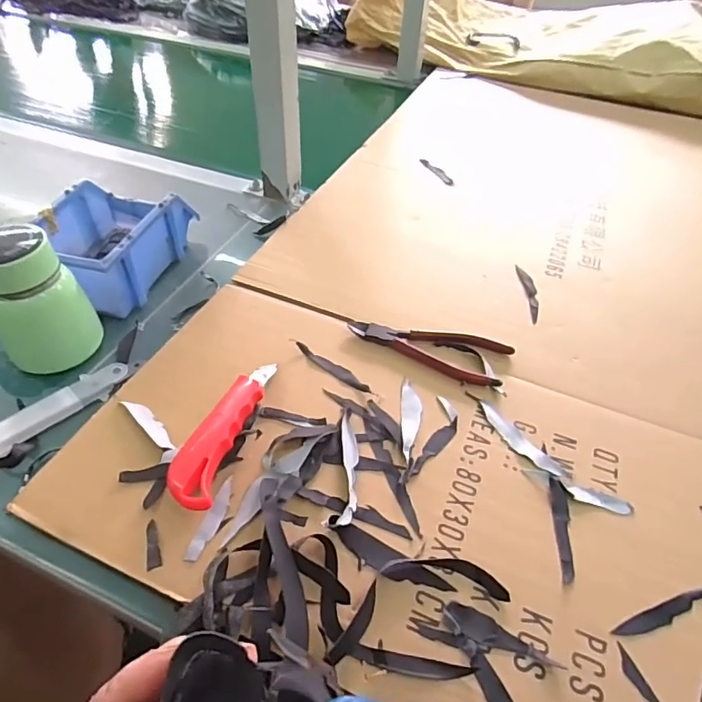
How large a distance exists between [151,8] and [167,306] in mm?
1291

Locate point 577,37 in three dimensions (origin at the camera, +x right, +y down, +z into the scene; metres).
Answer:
(0.541, -0.747, 1.194)

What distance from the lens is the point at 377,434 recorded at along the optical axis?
424mm

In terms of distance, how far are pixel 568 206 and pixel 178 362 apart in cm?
57.4

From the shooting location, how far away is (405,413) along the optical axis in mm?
441

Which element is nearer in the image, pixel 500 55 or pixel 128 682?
pixel 128 682

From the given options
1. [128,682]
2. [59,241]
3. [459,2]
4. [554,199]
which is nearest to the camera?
[128,682]

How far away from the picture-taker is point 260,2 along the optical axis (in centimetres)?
53.2

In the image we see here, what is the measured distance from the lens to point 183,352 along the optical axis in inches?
18.84

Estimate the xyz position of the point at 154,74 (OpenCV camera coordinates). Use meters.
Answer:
(-0.834, -1.174, 2.129)

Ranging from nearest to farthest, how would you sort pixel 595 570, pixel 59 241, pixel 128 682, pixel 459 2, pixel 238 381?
pixel 128 682 < pixel 595 570 < pixel 238 381 < pixel 59 241 < pixel 459 2

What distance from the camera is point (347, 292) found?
0.548 meters

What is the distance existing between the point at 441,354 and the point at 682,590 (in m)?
0.261

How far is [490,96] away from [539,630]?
0.979m

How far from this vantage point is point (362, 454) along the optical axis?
1.350 feet

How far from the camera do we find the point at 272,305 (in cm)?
53.0

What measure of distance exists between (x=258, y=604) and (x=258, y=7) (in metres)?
0.572

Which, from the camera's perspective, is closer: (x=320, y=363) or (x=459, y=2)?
(x=320, y=363)

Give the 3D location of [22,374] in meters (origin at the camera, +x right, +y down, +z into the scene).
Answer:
(-0.312, 0.023, 0.476)

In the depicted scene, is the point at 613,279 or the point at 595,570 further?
the point at 613,279

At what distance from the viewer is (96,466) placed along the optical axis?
0.390 metres

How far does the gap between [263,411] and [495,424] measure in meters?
0.203

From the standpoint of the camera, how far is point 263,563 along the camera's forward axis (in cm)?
33.7
